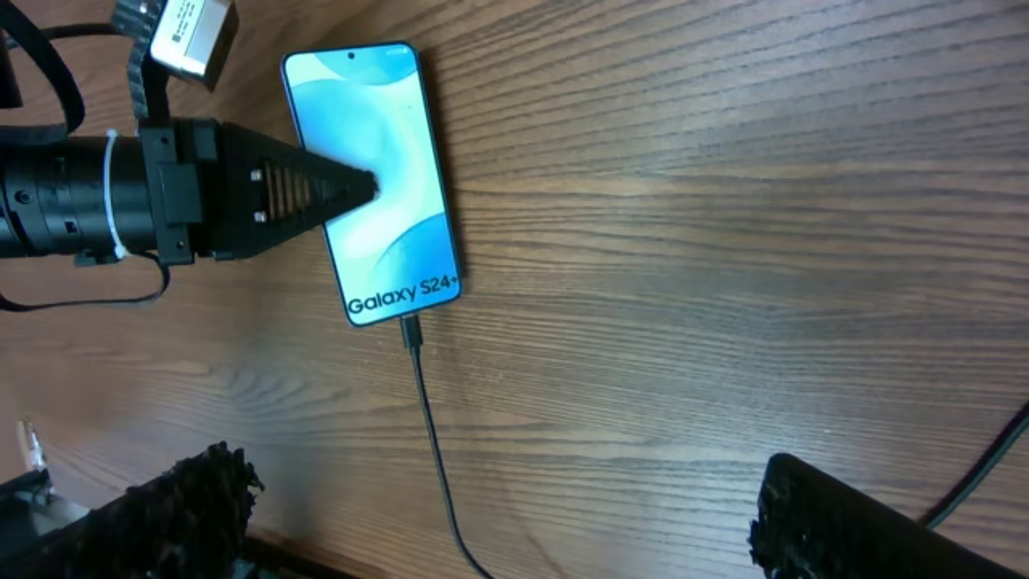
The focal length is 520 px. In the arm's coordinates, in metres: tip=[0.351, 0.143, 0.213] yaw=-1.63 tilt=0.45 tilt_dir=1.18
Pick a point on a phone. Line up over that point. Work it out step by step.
Phone: at (356, 87)
Spot straight below the gripper: (680, 248)
Gap right in the image ≈ -0.173 m
Gap up in the image ≈ 0.085 m
Image right, in the arm's axes = (cos(yaw), sin(yaw)) = (cos(-1.63), sin(-1.63)) = (-0.059, -0.998)
Image up, in the arm's axes = (-sin(yaw), cos(yaw)) = (0.998, -0.059)
Move = gap right × image right + gap up × image up = -0.173 × (-0.059, -0.998) + 0.085 × (0.998, -0.059) = (0.095, 0.168) m
Goal = tip + move = (0.351, 0.143) + (0.095, 0.168) = (0.446, 0.311) m
Distance to move = √(0.095² + 0.168²) = 0.193 m
Lined up before the move (within 0.02 m)? 0.193 ≥ 0.02, so no
